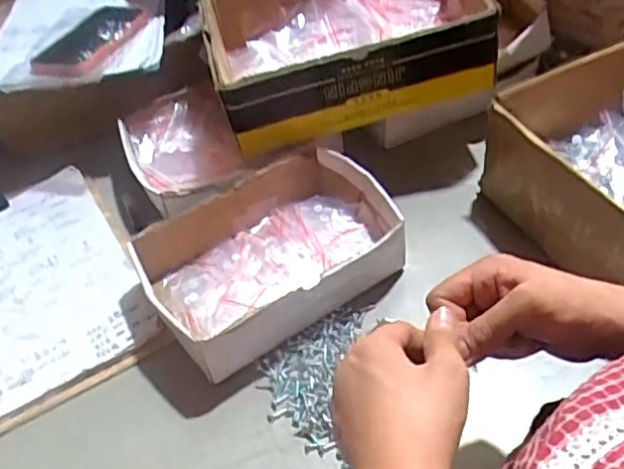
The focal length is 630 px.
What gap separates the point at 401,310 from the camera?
2.063 feet

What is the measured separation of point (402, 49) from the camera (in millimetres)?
659

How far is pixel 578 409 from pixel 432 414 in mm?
74

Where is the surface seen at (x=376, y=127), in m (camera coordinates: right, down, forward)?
(0.078, -0.130, 0.762)

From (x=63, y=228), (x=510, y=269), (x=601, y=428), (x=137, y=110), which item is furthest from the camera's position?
(x=137, y=110)

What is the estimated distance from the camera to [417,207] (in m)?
0.720

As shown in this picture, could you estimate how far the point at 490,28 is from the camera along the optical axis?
0.664m

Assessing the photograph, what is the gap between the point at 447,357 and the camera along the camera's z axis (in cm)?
36.4

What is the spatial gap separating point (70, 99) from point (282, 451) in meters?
0.512

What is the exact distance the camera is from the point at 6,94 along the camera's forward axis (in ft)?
2.619

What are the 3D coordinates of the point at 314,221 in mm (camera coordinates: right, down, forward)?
(3, -15, 694)

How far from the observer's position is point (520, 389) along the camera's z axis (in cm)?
56.5

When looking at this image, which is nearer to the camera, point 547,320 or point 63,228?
point 547,320

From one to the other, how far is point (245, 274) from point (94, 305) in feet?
0.526

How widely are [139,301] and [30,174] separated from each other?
420 mm

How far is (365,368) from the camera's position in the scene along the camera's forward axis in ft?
1.204

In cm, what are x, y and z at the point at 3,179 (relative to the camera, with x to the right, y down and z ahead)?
(-47.8, -8.5, 97.1)

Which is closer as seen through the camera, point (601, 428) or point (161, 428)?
point (601, 428)

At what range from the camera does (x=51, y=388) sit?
589 millimetres

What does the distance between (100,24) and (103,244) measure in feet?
1.307

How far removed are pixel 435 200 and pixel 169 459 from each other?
0.404 m

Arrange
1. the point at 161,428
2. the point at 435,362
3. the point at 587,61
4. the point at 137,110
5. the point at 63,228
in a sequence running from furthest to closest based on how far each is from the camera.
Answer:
the point at 137,110 > the point at 63,228 > the point at 587,61 > the point at 161,428 > the point at 435,362

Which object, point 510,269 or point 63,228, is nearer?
point 510,269
